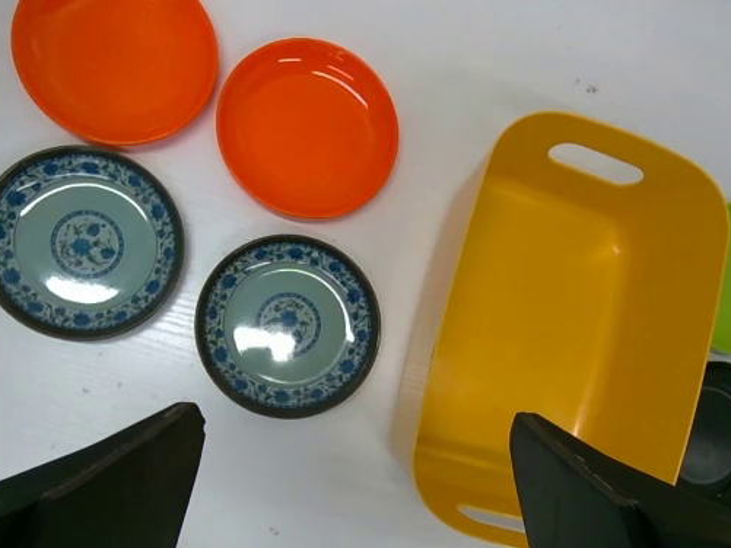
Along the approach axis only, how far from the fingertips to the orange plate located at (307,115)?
The forward distance from the fingertips along the gripper's pointing direction to the orange plate located at (307,115) is 38.1 centimetres.
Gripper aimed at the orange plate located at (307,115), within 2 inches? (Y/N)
N
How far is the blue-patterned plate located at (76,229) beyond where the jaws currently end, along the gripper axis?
Looking down the gripper's axis, the fingertips are behind the blue-patterned plate located at (76,229) by 27.6 centimetres.
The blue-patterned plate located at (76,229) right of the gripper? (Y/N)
N
